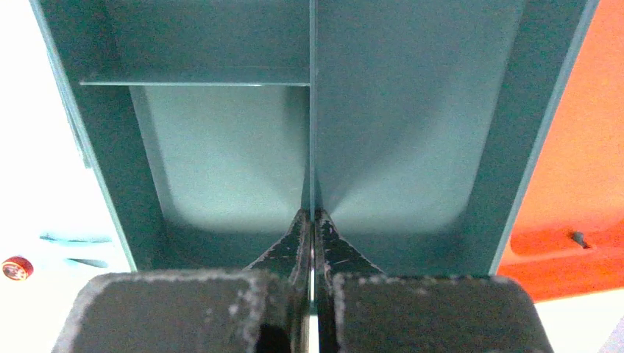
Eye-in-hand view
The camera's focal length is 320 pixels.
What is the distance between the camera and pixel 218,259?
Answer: 16 cm.
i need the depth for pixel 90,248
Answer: 30 cm.
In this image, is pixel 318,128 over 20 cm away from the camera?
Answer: No.
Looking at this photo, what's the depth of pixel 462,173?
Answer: 15 cm.
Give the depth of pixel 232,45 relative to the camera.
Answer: 12 cm.
